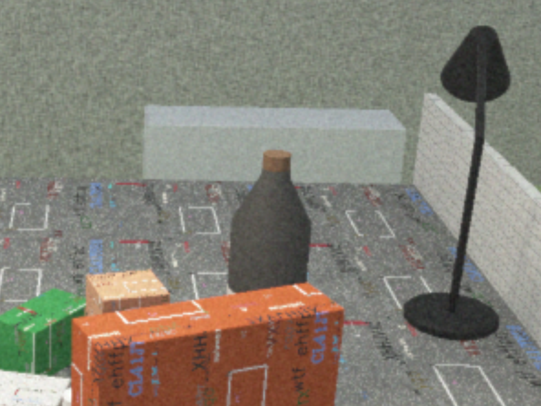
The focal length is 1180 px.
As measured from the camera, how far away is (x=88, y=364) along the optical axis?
36.08 inches

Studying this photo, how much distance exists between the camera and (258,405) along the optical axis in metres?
0.988

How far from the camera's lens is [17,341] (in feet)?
4.546

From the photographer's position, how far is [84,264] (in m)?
1.759

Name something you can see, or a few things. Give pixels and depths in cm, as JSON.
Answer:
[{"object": "box", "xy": [37, 333], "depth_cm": 137.2}]

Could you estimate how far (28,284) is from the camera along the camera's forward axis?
1672mm

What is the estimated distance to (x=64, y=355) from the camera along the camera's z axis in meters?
1.434

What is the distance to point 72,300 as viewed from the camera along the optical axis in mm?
1462
